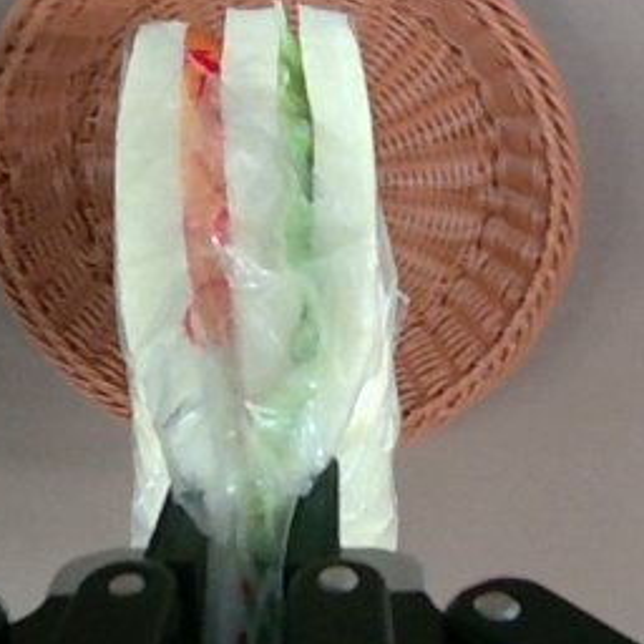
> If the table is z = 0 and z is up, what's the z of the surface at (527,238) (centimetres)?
4.0
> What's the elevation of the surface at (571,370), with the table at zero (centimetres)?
0.0
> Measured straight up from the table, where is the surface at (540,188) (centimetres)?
4.5
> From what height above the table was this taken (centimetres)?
49.5
